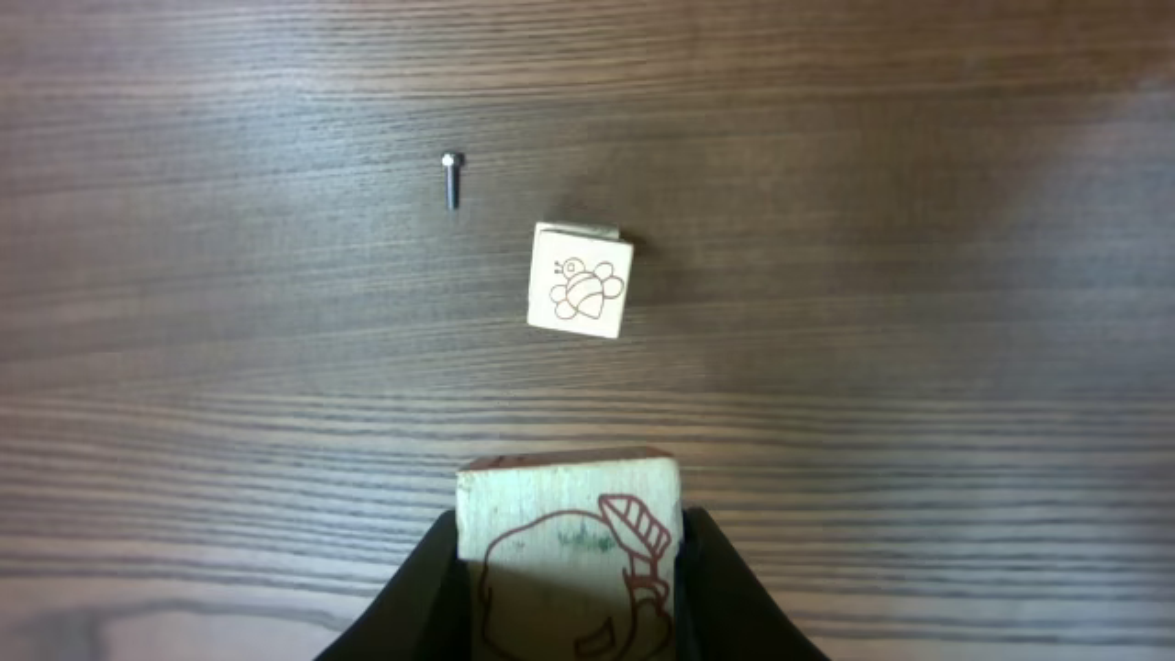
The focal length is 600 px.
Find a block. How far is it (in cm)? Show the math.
Location: (570, 515)
Edges: (460, 557), (677, 552)
Apparent size = sqrt((677 - 460)^2 + (557 - 552)^2) = 217 px
Actual size ≈ 2.9 cm
Distance from the camera = focal length * actual size / apparent size = 600 * 2.9 / 217 = 8.0 cm
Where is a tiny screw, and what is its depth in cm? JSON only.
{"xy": [454, 156], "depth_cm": 23.4}
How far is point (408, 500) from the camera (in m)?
0.271
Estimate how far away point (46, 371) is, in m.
0.266
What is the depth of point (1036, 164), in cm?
23.1
